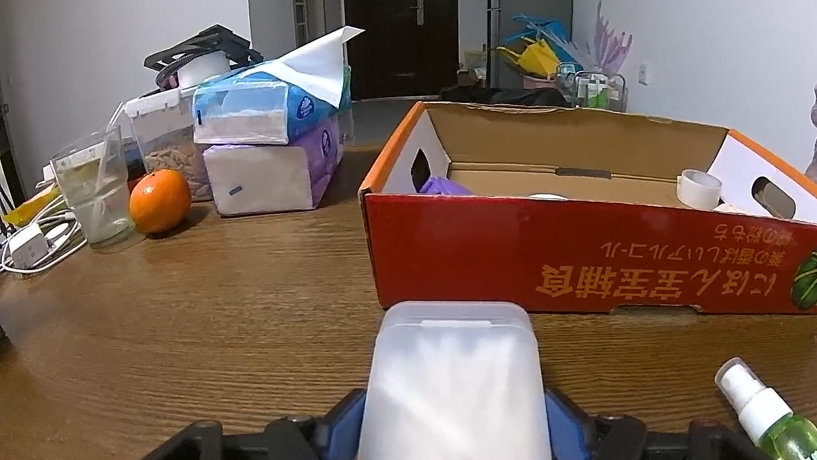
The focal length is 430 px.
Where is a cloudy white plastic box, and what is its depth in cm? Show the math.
Location: (454, 398)
Opposite edges: (365, 409), (547, 410)
Size in the image = sqrt((547 - 365)**2 + (410 - 409)**2) = 182 px
True size ~ 5.6 cm
Depth = focal length * true size / size in the image = 430 * 5.6 / 182 = 13.2 cm
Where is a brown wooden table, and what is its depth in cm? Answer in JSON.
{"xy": [201, 323], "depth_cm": 23.0}
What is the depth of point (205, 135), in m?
0.308
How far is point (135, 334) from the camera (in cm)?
21.9
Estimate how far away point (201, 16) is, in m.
1.824
